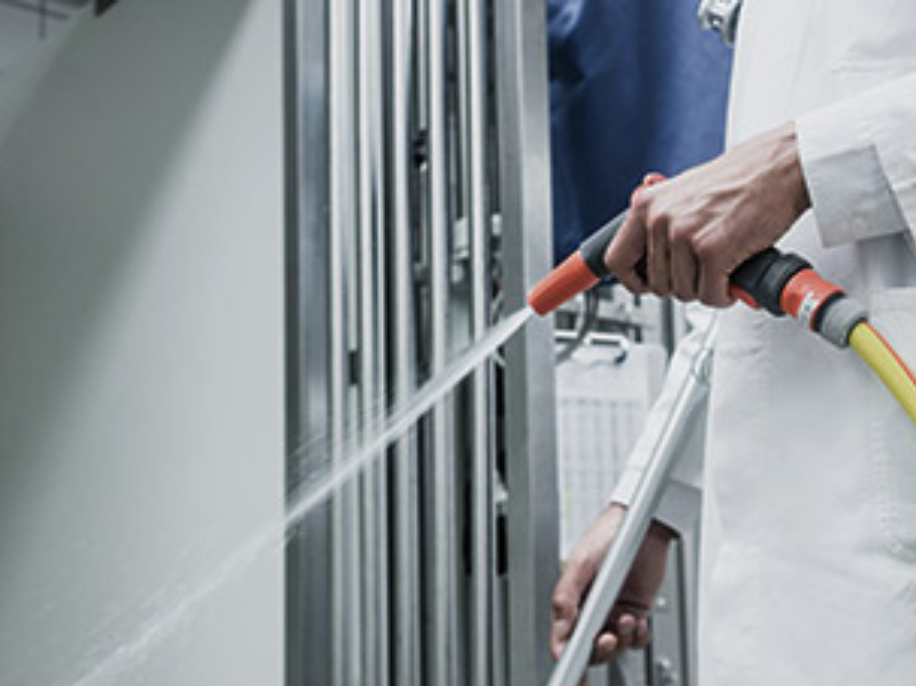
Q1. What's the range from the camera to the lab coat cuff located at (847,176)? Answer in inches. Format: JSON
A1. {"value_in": 55.7}

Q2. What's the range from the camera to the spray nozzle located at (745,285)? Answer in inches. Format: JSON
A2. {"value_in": 56.6}

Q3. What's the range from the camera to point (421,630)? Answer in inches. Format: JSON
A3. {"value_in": 84.0}

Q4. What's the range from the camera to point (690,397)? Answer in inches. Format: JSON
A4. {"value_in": 68.9}

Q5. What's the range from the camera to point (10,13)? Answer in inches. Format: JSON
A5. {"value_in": 144.7}

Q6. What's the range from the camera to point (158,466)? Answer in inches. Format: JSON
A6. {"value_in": 105.3}

